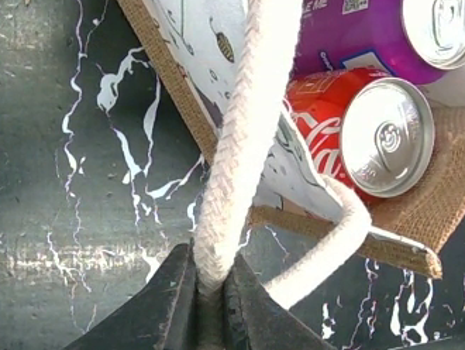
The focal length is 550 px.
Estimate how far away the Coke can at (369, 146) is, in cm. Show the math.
Physical span ≈ 5.9 cm
Edges: (350, 70), (383, 197)
Span in the image = √((383 - 350)² + (197 - 70)²) = 131 px
Depth = focal length · physical span / span in the image = 550 · 5.9 / 131 = 24.8 cm
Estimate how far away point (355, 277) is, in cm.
39.6
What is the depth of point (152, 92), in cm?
31.7
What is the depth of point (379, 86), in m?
0.243
